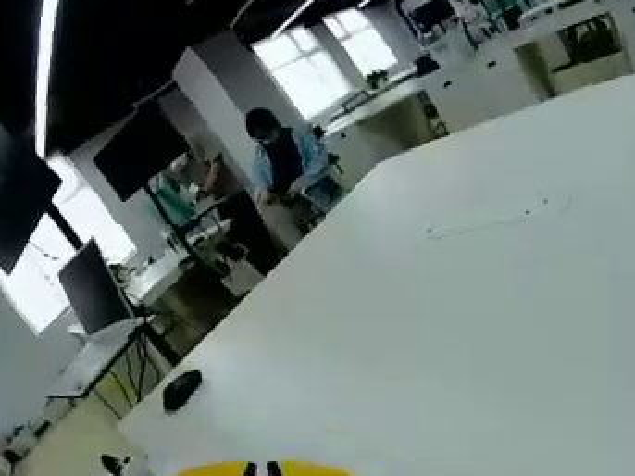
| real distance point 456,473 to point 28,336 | 5335 millimeters |
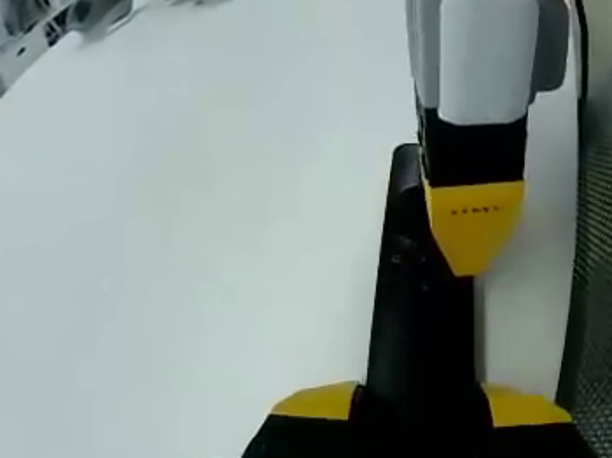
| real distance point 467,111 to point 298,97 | 192 millimeters |
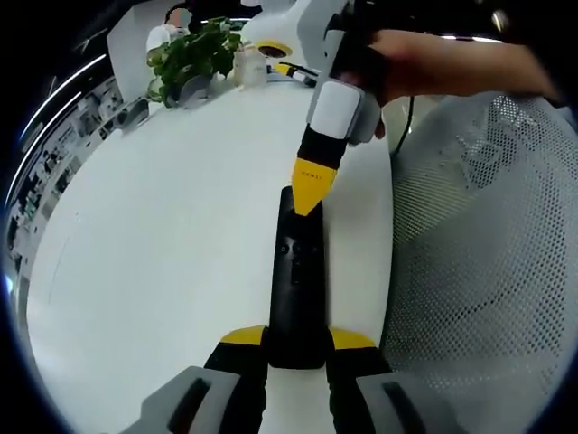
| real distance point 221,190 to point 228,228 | 53 millimeters |
